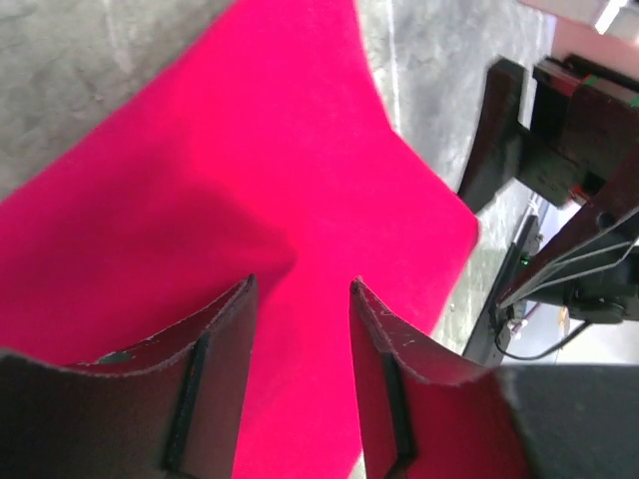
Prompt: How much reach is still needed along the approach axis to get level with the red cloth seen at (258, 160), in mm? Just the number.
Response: 51

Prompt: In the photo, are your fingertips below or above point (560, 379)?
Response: above

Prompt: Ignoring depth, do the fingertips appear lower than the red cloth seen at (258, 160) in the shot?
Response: yes

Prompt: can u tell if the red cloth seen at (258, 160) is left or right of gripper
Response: left

